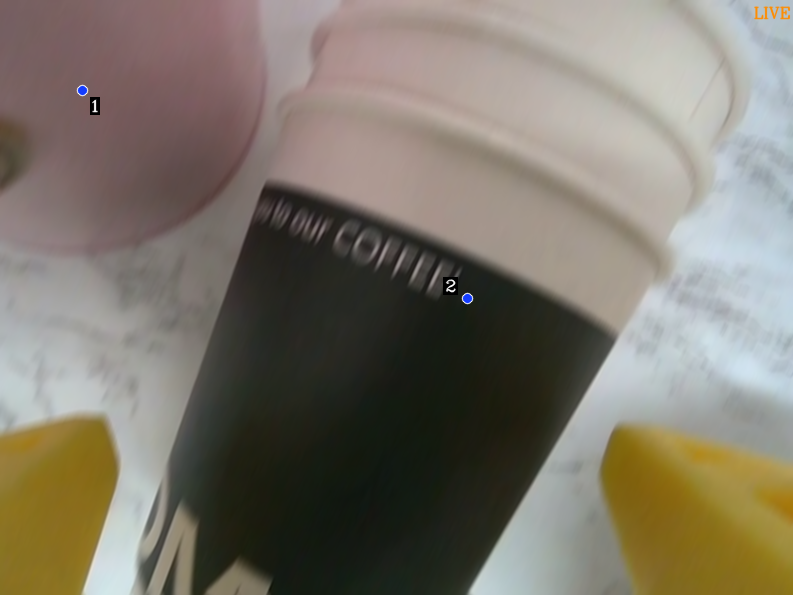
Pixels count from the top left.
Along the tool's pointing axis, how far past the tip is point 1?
5 millimetres
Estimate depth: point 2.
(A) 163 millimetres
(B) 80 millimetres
B
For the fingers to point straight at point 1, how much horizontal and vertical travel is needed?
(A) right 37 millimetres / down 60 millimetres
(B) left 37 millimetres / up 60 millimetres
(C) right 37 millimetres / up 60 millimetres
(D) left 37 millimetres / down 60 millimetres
B
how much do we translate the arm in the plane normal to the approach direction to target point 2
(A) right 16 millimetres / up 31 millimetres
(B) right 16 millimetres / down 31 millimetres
A
